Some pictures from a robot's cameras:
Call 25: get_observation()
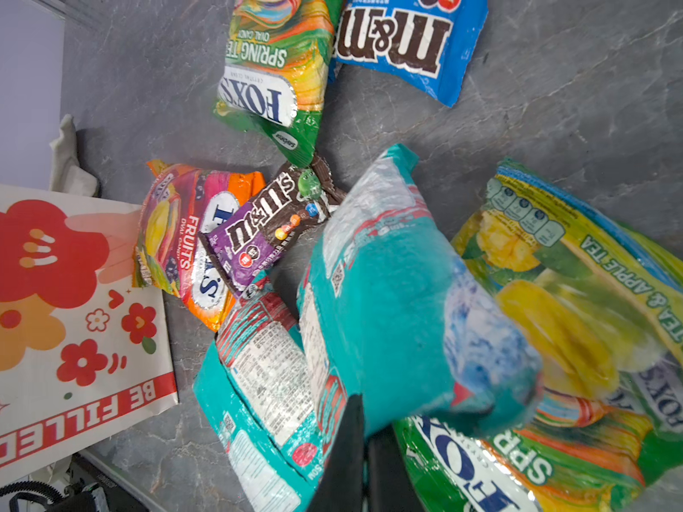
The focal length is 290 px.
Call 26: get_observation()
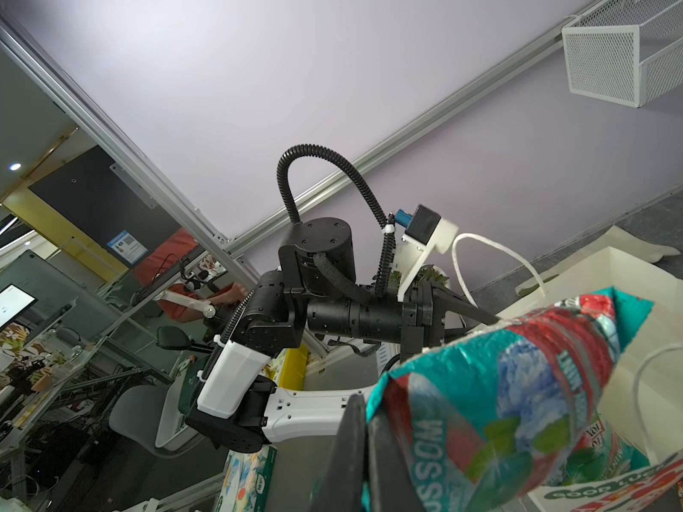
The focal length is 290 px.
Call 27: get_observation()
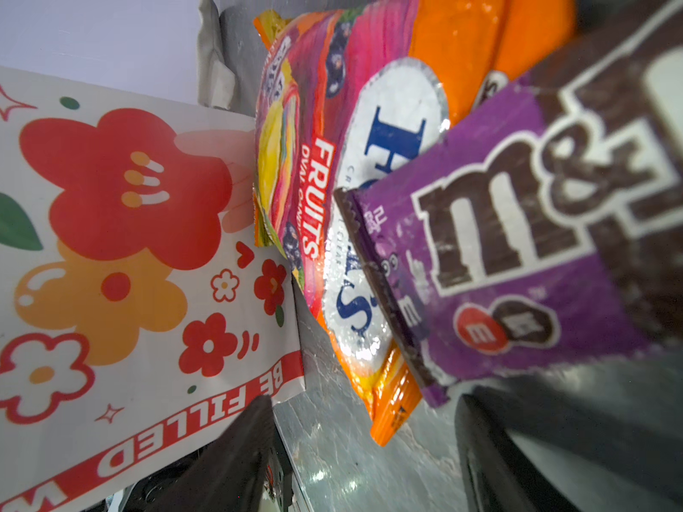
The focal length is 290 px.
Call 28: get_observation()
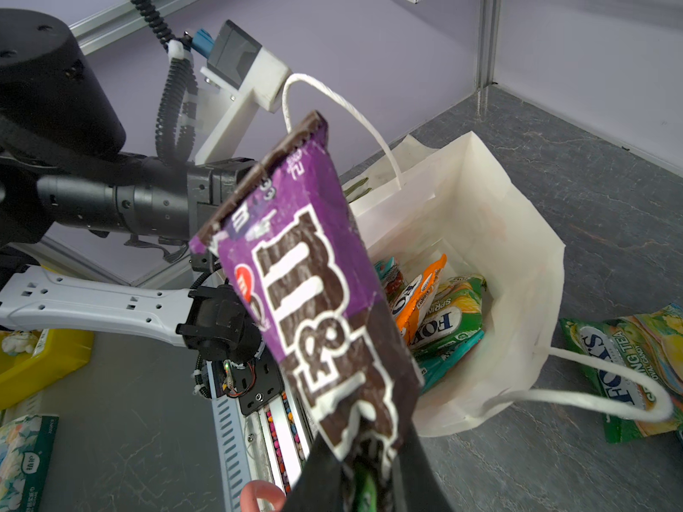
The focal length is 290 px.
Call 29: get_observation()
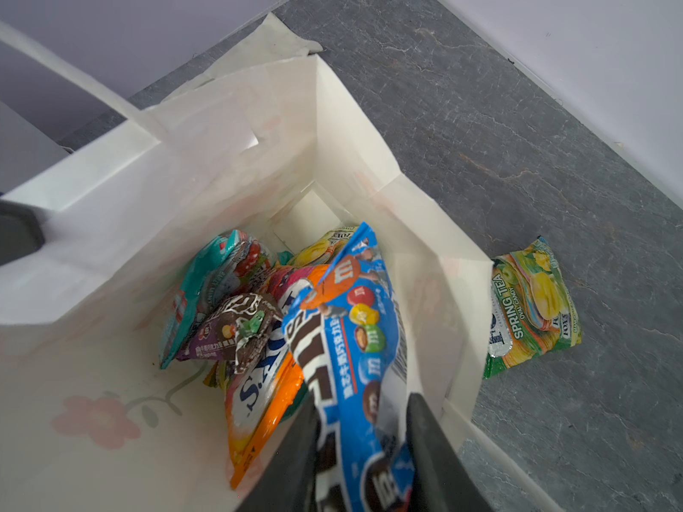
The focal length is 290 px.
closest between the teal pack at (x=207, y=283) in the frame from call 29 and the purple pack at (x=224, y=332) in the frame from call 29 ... The purple pack.
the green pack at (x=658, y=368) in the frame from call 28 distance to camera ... 292 mm.
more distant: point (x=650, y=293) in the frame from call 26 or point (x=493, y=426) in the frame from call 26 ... Point (x=650, y=293) in the frame from call 26.
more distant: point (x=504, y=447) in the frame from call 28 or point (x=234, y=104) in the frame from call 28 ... Point (x=504, y=447) in the frame from call 28.
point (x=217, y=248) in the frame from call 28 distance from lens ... 82 mm.
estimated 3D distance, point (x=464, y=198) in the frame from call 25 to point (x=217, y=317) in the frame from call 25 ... 215 mm.
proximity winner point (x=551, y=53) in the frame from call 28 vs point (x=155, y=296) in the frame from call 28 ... Point (x=155, y=296) in the frame from call 28.
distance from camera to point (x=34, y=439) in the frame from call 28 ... 528 mm.
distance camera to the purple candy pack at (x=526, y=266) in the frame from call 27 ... 46 mm.
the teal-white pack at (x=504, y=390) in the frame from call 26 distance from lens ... 89 mm.
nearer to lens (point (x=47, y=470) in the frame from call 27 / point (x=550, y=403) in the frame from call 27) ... Point (x=550, y=403) in the frame from call 27.
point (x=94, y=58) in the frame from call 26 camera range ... 498 mm.
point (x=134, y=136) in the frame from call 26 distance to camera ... 561 mm.
